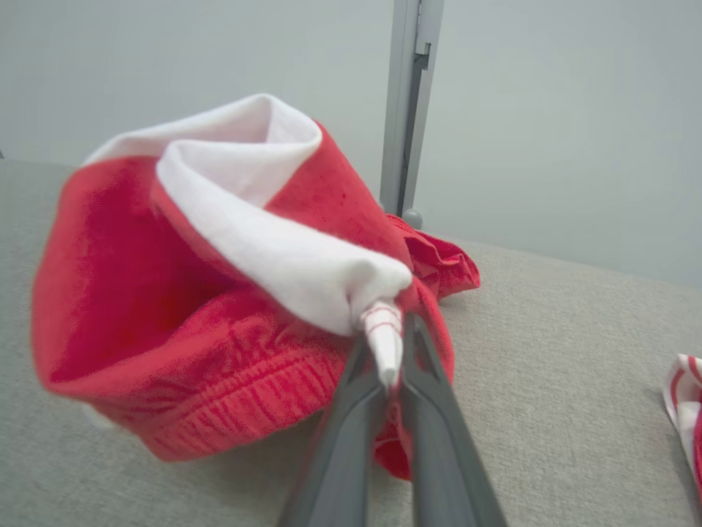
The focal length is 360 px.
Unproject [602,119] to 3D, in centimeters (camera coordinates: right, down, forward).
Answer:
(36.8, -21.2, 50.7)

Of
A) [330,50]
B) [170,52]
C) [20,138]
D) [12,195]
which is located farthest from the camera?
[20,138]

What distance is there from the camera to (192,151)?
10.1 centimetres

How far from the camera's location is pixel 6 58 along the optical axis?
79.0cm

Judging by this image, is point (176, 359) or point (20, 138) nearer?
point (176, 359)

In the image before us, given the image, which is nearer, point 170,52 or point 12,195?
point 12,195

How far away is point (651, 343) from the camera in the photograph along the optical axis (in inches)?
9.05

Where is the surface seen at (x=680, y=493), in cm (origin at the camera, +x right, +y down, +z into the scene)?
(15.3, 10.7, 14.1)

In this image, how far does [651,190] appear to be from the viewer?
52.8 cm

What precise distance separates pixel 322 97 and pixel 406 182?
198 millimetres

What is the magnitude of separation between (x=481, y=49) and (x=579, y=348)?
471mm

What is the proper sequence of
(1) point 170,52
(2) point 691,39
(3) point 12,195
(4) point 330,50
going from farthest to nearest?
(1) point 170,52, (4) point 330,50, (2) point 691,39, (3) point 12,195

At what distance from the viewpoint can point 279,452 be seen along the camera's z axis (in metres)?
0.157

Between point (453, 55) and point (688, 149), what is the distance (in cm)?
37.1

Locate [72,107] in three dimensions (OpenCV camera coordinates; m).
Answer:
(-0.571, -0.319, 0.809)

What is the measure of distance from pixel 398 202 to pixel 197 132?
612 mm

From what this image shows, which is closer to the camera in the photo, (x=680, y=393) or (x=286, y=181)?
(x=286, y=181)

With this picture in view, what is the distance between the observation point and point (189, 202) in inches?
3.64

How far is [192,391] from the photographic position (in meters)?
0.091

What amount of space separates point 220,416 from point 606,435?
0.187 metres

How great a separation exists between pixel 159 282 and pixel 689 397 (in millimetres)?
259

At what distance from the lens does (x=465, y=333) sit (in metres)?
0.226

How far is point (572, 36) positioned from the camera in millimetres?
475
